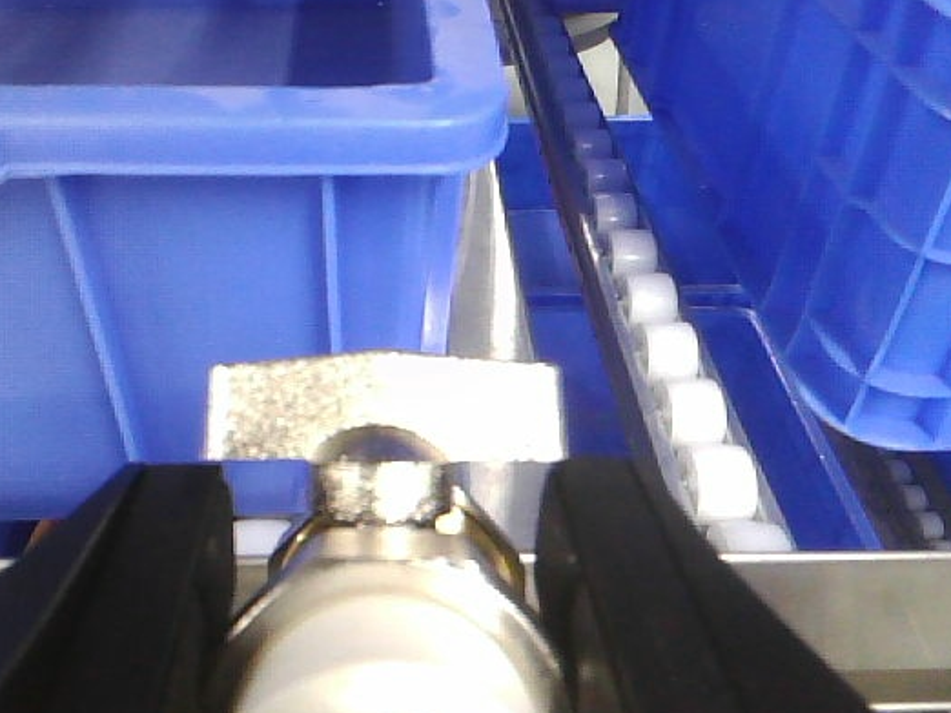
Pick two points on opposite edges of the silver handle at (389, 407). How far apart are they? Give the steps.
True span ≈ 4.6 cm
Edges: (207, 410), (561, 405)
Apparent span = √((561 − 207)² + (410 − 405)²) = 354 px
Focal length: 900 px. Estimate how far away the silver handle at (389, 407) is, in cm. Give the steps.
Distance = focal length × true span ÷ apparent span = 900 × 4.6 ÷ 354 = 11.7 cm
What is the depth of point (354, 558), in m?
0.097
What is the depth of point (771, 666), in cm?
7.3
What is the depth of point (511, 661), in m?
0.087
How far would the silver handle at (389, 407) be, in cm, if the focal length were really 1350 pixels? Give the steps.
Distance = focal length × true span ÷ apparent span = 1350 × 4.6 ÷ 354 = 17.5 cm
